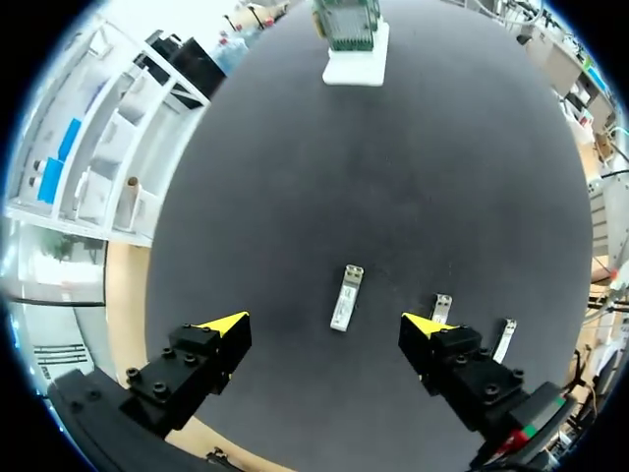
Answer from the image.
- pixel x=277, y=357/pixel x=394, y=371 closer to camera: pixel x=394, y=371
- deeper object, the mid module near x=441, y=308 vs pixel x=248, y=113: pixel x=248, y=113
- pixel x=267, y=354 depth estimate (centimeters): 17
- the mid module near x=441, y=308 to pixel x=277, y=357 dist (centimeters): 15
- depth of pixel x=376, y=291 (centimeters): 16
